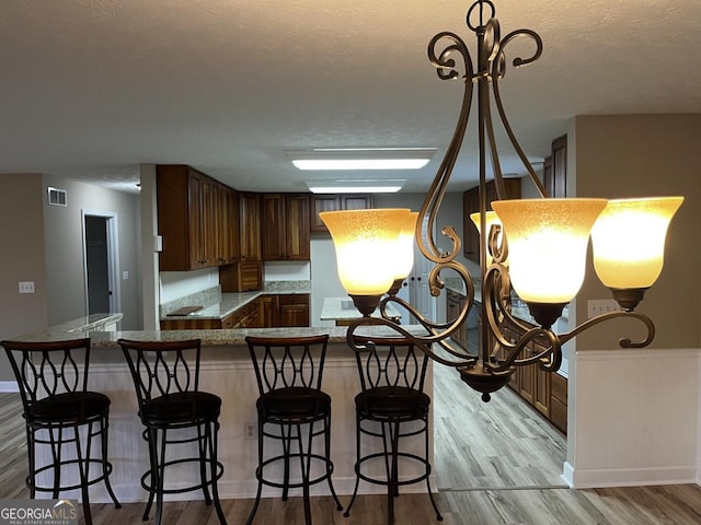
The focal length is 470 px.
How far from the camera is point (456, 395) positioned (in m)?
4.77

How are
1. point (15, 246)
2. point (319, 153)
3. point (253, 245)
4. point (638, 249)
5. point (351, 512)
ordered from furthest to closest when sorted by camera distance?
point (253, 245)
point (15, 246)
point (319, 153)
point (351, 512)
point (638, 249)

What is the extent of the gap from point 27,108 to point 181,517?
96.6 inches

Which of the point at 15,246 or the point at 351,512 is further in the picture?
the point at 15,246

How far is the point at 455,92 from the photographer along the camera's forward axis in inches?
92.9

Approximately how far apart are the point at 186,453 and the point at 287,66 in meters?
2.41

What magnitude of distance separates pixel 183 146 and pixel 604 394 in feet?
11.1

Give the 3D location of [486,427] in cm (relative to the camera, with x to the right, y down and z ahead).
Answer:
(117, 142, 401)

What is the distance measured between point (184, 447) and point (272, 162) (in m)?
2.46

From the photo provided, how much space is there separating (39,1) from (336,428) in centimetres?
261

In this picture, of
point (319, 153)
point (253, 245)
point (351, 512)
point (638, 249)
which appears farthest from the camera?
point (253, 245)

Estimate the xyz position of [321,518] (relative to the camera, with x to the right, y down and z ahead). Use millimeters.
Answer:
(-169, 1496, 2719)

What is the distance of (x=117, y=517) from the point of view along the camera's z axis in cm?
276

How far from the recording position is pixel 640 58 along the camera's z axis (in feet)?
6.45

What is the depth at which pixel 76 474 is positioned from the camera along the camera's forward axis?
2941mm

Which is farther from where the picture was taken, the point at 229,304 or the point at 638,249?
the point at 229,304

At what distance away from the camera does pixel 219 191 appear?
544 centimetres

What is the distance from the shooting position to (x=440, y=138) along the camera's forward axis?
336cm

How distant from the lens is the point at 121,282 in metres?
6.55

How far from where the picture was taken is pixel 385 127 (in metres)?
2.99

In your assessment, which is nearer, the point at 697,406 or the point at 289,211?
the point at 697,406

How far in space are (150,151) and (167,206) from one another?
692 mm

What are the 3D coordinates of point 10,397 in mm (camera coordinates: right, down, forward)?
(-3516, 1398, 4824)
